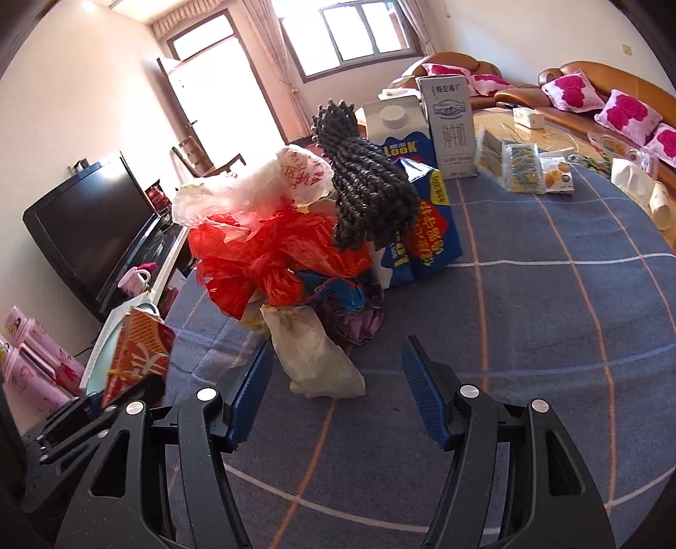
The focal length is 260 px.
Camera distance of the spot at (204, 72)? It's roughly 227.6 centimeters from the lens.
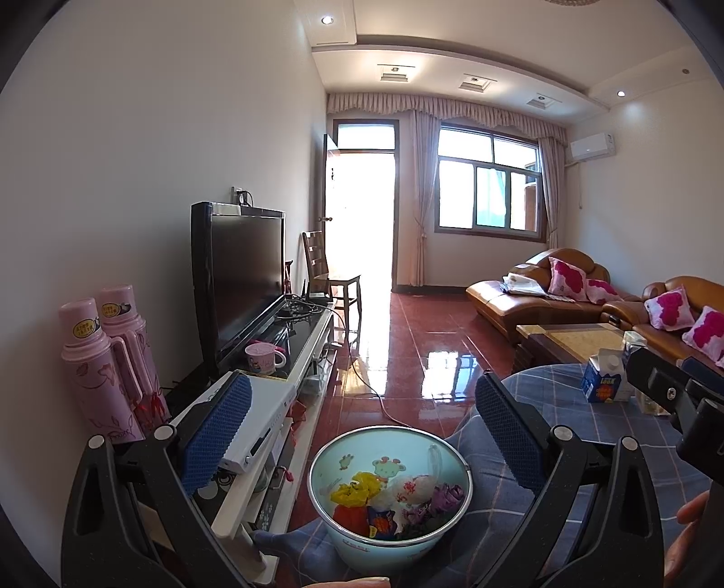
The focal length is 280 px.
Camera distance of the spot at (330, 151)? It's roughly 284.6 centimeters from the lens.
